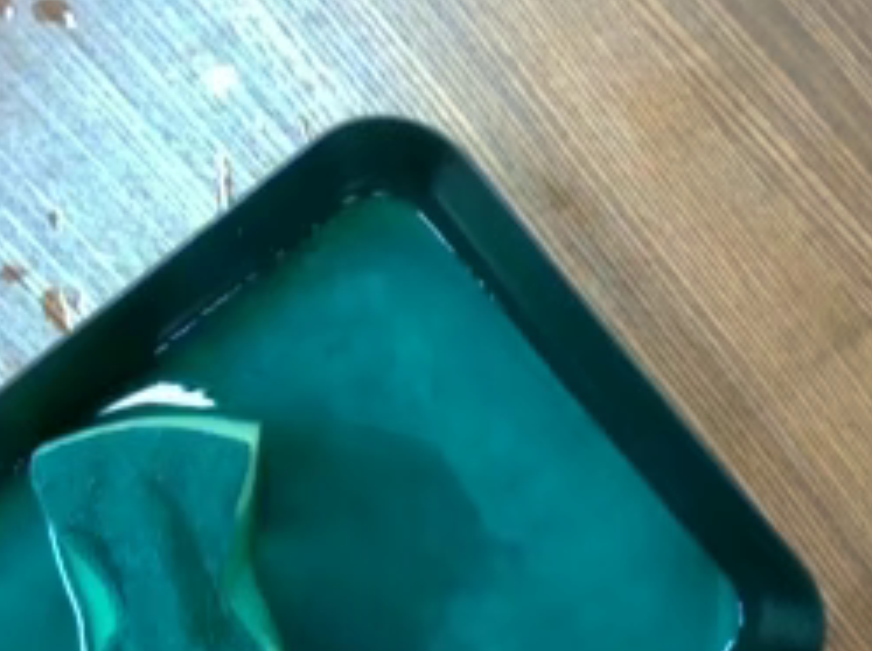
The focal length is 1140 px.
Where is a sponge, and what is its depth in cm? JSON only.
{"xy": [162, 603], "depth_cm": 27.5}
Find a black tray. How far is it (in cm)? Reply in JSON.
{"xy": [744, 617], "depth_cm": 33.4}
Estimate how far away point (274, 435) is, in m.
0.311
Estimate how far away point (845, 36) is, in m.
0.354
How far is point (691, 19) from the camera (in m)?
0.345
